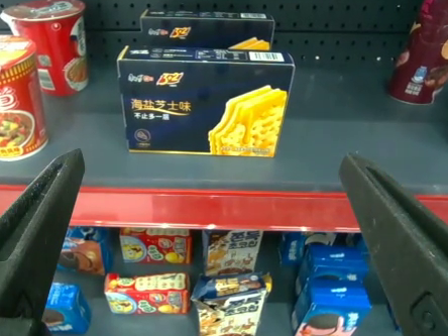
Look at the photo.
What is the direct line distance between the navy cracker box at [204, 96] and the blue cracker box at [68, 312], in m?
0.452 meters
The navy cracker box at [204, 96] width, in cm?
10.1 centimeters
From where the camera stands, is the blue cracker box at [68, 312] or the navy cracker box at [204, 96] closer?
the navy cracker box
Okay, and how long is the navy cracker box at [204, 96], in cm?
15.3 centimeters
